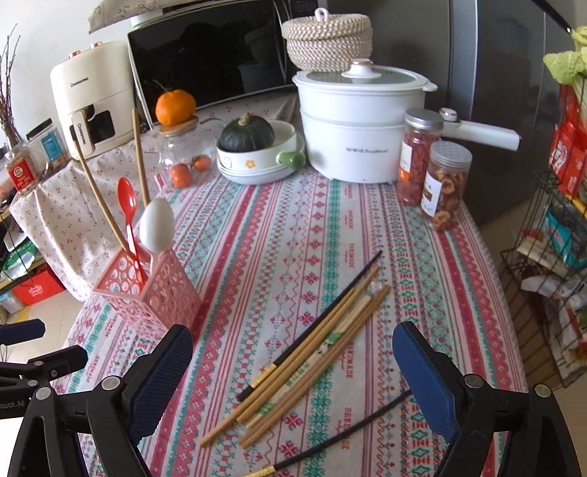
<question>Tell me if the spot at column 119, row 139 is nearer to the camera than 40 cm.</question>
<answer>Nope</answer>
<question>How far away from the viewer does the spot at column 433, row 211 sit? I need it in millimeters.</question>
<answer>About 344 mm</answer>
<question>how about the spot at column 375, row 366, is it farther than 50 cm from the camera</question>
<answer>Nope</answer>
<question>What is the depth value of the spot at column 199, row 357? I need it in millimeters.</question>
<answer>About 267 mm</answer>
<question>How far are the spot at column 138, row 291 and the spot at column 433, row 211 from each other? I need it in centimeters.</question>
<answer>About 40.6 cm</answer>
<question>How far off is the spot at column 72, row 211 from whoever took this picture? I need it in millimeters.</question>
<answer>About 573 mm</answer>
